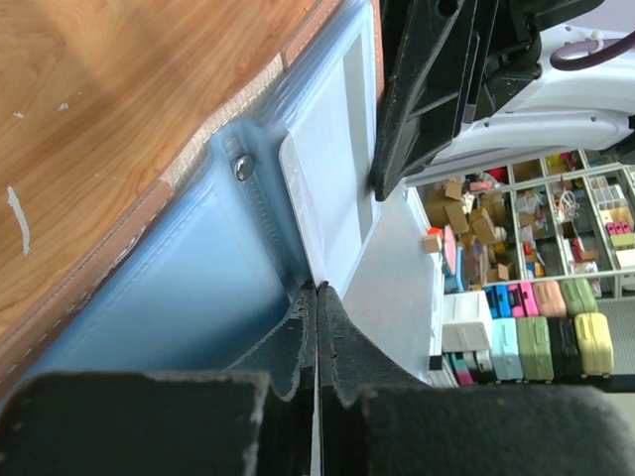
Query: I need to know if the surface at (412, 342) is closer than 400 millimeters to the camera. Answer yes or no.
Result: no
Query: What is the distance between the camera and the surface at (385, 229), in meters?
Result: Estimated at 0.684 meters.
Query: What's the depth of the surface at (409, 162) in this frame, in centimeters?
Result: Estimated at 18.6 centimeters.
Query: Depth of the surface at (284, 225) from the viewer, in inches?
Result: The surface at (284, 225) sits about 4.5 inches away.
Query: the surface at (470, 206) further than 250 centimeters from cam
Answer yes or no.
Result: yes
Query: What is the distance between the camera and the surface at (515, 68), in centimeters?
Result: Its depth is about 31.5 centimeters.
